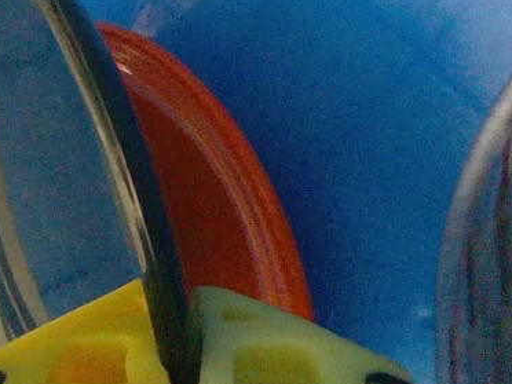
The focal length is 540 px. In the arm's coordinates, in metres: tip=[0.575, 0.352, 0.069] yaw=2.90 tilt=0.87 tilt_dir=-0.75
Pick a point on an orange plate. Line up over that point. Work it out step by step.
Orange plate: at (234, 242)
Going straight down, the gripper lands at: (270, 276)
Offset right in the picture ≈ -0.009 m
Offset up in the picture ≈ 0.005 m
Picture right, in the arm's axes = (cos(yaw), sin(yaw)) = (cos(2.90), sin(2.90)) = (-0.971, 0.239)
Picture up, in the arm's axes = (-sin(yaw), cos(yaw)) = (-0.239, -0.971)
Move = offset right × picture right + offset up × picture up = -0.009 × (-0.971, 0.239) + 0.005 × (-0.239, -0.971) = (0.008, -0.007) m
New position = tip + move = (0.575, 0.352) + (0.008, -0.007) = (0.583, 0.345) m
Length of the move = √(0.008² + (-0.007)²) = 0.011 m
Lined up to begin with (within 0.02 m)? 0.011 < 0.02, so yes
